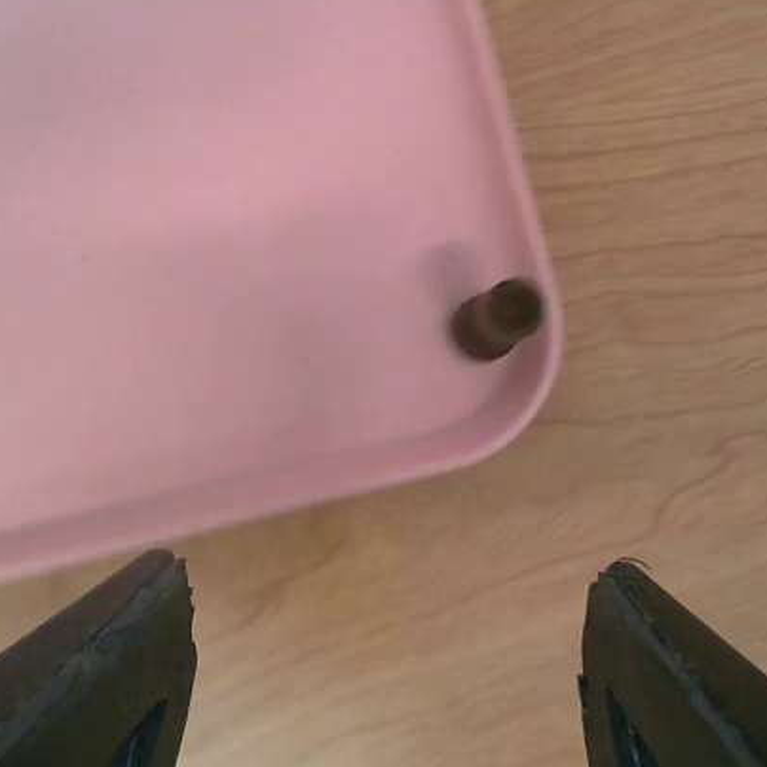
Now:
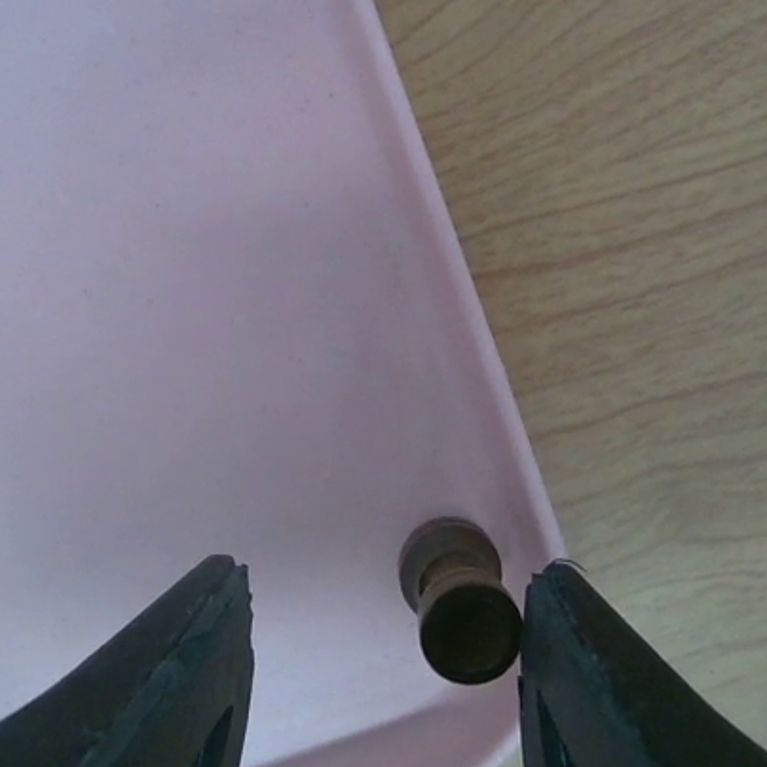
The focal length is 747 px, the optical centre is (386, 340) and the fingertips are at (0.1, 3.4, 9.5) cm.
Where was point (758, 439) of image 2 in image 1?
[676, 283]
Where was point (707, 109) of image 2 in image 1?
[658, 80]
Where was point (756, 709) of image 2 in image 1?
[667, 459]
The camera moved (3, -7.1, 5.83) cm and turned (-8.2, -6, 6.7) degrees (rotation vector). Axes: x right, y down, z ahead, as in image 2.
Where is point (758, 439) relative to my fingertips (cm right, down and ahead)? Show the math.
Same point in image 1: (676, 283)
Lens distortion: small
With the camera's turn undone = (676, 283) rotated by (8.2, 6, -6.7) degrees = (763, 127)
Parallax in y = 127 - 439 = -312 px
Pixels from centre = 127 - 340 = -213 px
Depth = (focal length * move down - pixels from centre * move ahead) / parallax = (747 * (-7.1) - (-213) * 5.83) / (-312) = (-5303.7 - (-1241.79)) / (-312) = -4061.91 / (-312) = 13.0 cm
Right of the camera = (x - centre x) * depth / focal length = (758 - 386) * 13.0 / 747 = 6.5 cm
Down from the camera = (y - centre y) * depth / focal length = (439 - 340) * 13.0 / 747 = 1.7 cm
From the fingertips = (right, down, depth) - fingertips = (6.5, 1.7, 13.0) - (0.1, 3.4, 9.5) = (6.4, -1.7, 3.5) cm
Would the fingertips close on that exact spot? no
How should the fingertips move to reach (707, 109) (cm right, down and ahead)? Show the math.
Same point in image 1: (658, 80)
Lens distortion: small
With the camera's turn undone = (658, 80) rotated by (8.2, 6, -6.7) degrees = (730, -102)
Parallax in y = -102 - 109 = -211 px
Pixels from centre = -102 - 340 = -442 px
Depth = (focal length * move down - pixels from centre * move ahead) / parallax = (747 * (-7.1) - (-442) * 5.83) / (-211) = (-5303.7 - (-2576.86)) / (-211) = -2726.84 / (-211) = 12.9 cm
Right of the camera = (x - centre x) * depth / focal length = (707 - 386) * 12.9 / 747 = 5.5 cm
Down from the camera = (y - centre y) * depth / focal length = (109 - 340) * 12.9 / 747 = -4.0 cm
From the fingertips = (right, down, depth) - fingertips = (5.5, -4.0, 12.9) - (0.1, 3.4, 9.5) = (5.4, -7.4, 3.4) cm
Would the fingertips close on that exact spot? no
